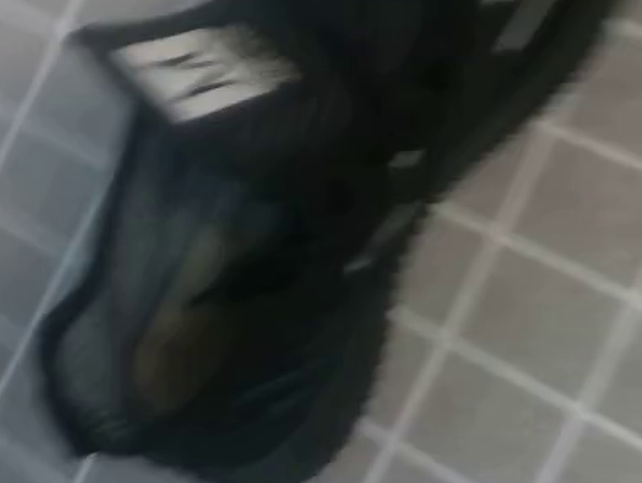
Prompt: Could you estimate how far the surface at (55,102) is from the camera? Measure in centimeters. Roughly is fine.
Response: 41 cm

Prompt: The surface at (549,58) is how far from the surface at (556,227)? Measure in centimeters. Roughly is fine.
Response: 6 cm

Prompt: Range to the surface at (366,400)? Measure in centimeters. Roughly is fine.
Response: 34 cm

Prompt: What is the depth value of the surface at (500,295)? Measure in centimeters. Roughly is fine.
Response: 33 cm

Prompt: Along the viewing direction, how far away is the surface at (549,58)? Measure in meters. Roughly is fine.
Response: 0.34 m

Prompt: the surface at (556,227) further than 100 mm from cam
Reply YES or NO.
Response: YES

